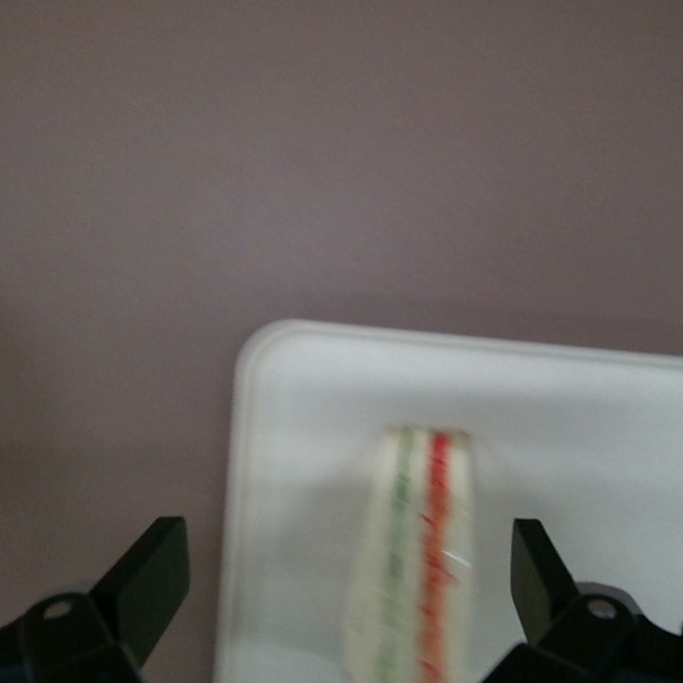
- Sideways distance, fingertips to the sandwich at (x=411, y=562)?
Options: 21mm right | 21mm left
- 21mm right
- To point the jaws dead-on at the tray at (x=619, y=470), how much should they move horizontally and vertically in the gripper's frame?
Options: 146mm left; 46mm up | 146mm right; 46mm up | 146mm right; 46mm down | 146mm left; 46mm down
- 146mm right; 46mm down
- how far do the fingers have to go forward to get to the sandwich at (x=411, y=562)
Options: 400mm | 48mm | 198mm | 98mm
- 98mm
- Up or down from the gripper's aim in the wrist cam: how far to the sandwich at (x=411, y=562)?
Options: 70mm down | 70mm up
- 70mm down
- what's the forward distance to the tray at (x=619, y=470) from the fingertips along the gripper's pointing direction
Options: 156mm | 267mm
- 156mm
